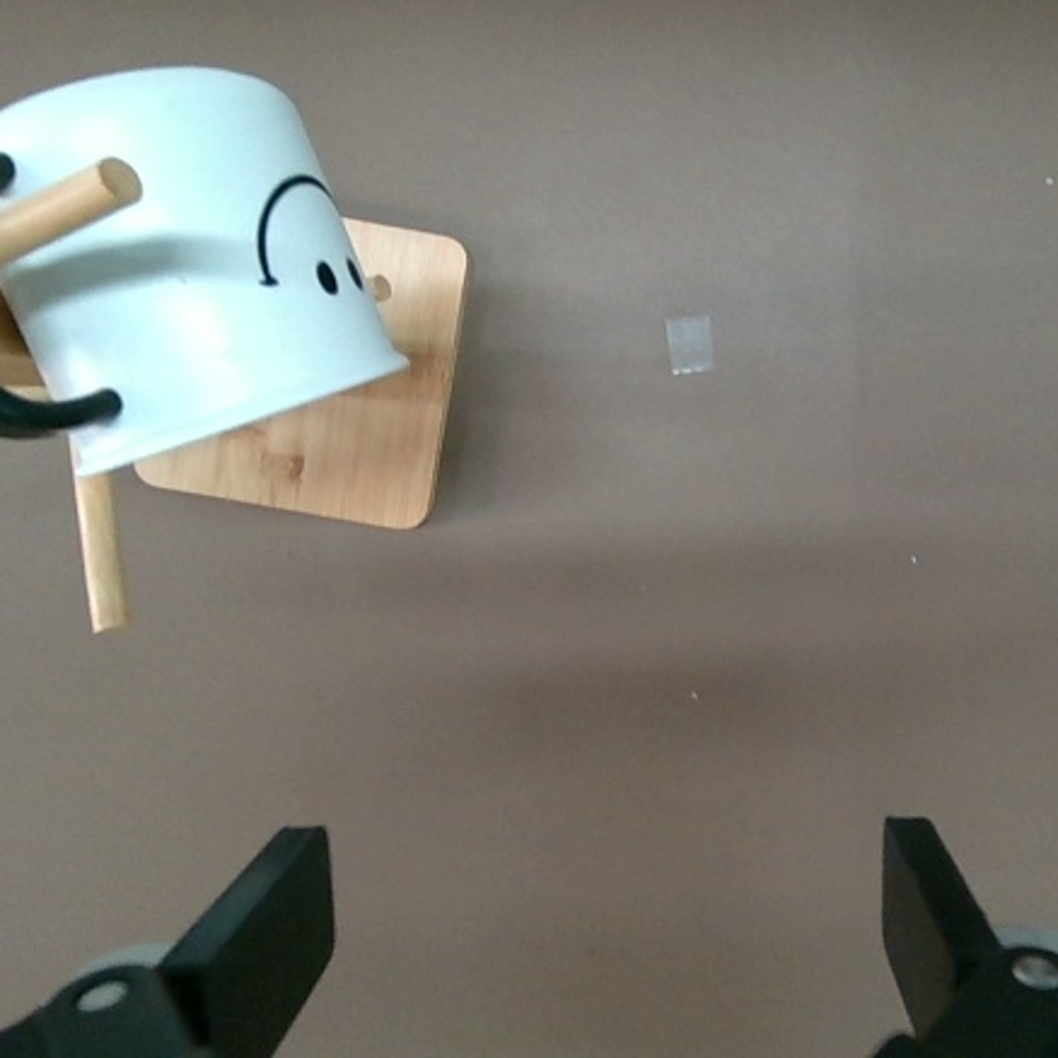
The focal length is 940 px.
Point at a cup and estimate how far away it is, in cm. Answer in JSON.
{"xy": [216, 303], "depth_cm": 23.1}
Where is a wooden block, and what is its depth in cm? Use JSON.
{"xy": [351, 455], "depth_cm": 50.7}
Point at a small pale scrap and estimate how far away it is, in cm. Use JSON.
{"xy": [689, 334], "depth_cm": 51.6}
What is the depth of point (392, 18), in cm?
49.7
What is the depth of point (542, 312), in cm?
51.3
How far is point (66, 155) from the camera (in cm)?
21.9
